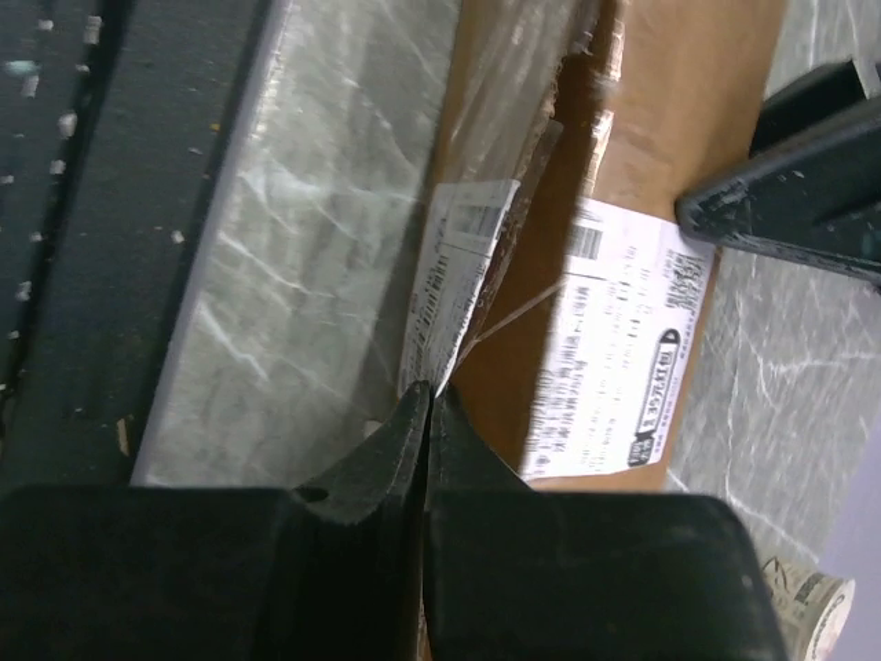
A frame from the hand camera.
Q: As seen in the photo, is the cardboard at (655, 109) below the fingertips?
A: no
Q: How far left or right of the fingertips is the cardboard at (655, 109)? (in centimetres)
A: right by 5.9
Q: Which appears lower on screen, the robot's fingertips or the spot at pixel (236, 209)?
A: the robot's fingertips
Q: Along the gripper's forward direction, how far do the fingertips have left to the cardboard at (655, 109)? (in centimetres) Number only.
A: 5.3
